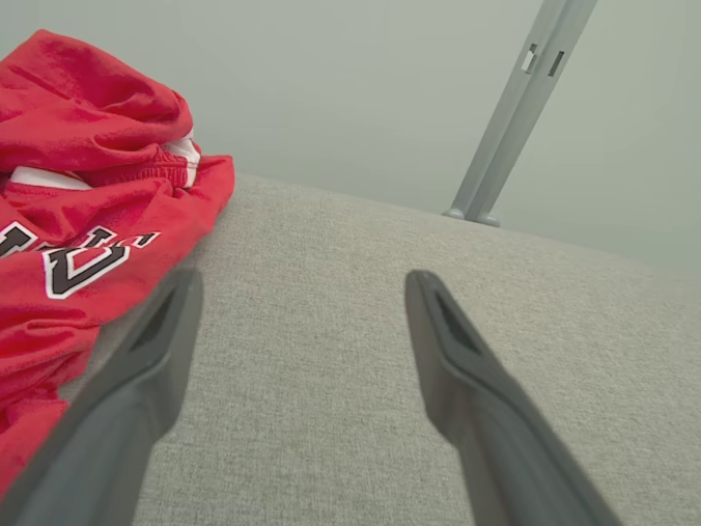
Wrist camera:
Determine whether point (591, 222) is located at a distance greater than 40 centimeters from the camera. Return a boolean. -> True
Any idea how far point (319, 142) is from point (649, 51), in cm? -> Around 46.9 centimeters.
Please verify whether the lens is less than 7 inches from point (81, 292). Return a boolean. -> False
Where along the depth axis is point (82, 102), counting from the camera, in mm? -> Around 283 millimeters.
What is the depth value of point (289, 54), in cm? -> Around 67.3 centimeters.
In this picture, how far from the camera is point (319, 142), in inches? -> Around 29.4 inches.
